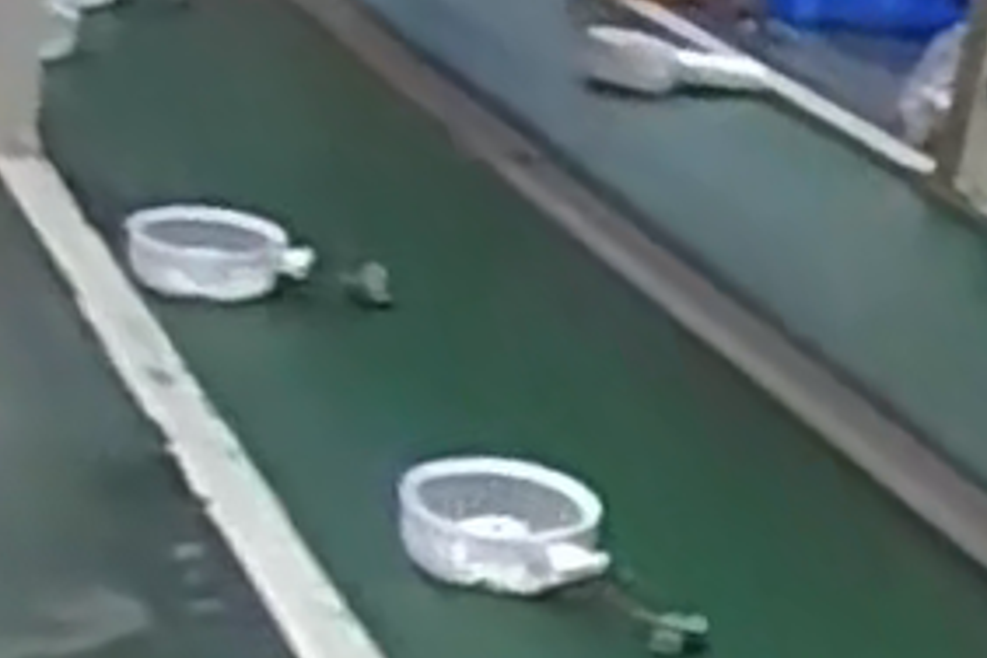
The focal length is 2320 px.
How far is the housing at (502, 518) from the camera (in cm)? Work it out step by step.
Endpoints: (397, 523), (603, 523)
True size ≈ 9.7 cm
Size in the image = 603 - 397 = 206 px
Depth = focal length · true size / size in the image = 2320 · 9.7 / 206 = 109.2 cm
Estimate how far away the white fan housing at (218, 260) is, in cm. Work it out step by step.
Endpoints: (124, 253), (315, 253)
True size ≈ 11.9 cm
Size in the image = 315 - 124 = 191 px
Depth = focal length · true size / size in the image = 2320 · 11.9 / 191 = 144.5 cm
